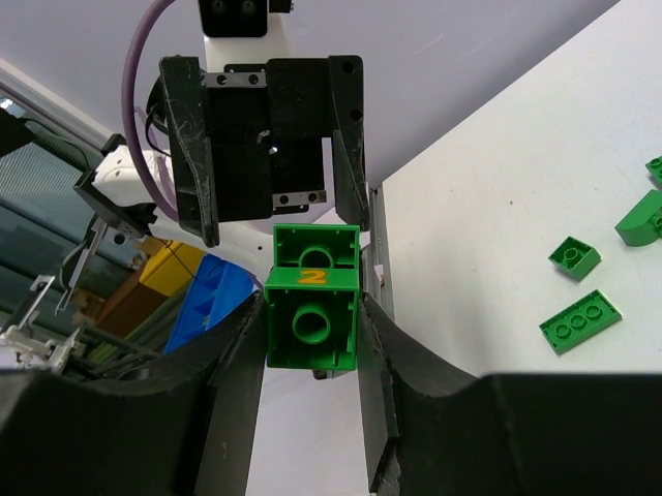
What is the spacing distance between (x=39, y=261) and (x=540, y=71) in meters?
5.248

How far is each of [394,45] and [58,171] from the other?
14.305ft

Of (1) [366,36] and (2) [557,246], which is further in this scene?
(1) [366,36]

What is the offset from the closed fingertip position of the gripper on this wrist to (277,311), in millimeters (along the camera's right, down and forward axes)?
(-12, 3, -12)

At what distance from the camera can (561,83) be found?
58.1cm

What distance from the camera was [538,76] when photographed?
62.8 centimetres

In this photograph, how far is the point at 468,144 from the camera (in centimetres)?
67.5

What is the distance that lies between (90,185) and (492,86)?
2.148 feet

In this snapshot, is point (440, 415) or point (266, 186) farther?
point (266, 186)

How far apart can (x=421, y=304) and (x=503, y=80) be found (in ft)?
1.433

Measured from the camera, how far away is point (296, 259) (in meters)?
0.152

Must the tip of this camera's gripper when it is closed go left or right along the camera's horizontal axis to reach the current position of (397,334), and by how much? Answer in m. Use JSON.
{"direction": "right", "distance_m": 0.023}

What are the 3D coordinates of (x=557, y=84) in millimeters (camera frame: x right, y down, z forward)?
(331, -249, 587)

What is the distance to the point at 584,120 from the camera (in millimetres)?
513

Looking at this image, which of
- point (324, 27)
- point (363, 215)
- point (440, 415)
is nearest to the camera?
point (440, 415)

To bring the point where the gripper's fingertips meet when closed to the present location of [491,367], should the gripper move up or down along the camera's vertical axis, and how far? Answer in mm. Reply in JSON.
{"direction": "down", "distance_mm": 105}

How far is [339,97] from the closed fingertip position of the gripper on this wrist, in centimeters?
15.0

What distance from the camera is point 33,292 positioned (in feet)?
8.791

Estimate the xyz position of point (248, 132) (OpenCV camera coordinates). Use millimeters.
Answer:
(-55, -81, 269)

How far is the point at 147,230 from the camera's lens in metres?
0.566

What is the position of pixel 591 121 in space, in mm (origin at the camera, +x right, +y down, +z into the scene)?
(327, -167, 505)

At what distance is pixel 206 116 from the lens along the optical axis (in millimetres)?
237

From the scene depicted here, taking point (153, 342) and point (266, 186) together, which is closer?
point (266, 186)

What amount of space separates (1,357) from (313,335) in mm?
2962

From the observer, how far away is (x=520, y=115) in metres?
0.613

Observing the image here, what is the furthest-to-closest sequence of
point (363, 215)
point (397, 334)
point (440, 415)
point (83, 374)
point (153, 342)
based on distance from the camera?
point (153, 342), point (83, 374), point (363, 215), point (397, 334), point (440, 415)

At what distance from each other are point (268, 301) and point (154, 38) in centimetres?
71.3
